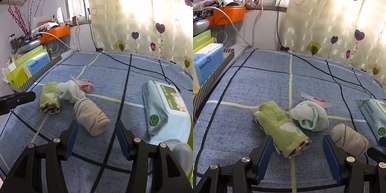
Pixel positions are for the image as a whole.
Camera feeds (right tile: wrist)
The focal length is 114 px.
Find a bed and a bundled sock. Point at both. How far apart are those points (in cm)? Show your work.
Bed: at (316, 78), depth ≈ 35.9 cm
Bundled sock: at (310, 117), depth ≈ 20.0 cm
Offset in the image plane ≈ 11.8 cm
Depth offset = 35.9 − 20.0 = 15.9 cm
Total distance = √(offset in the image plane² + depth offset²) = √(11.8² + 15.9²) = 19.8 cm
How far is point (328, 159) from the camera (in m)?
0.092
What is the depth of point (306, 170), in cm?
16.8
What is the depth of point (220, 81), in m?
0.248
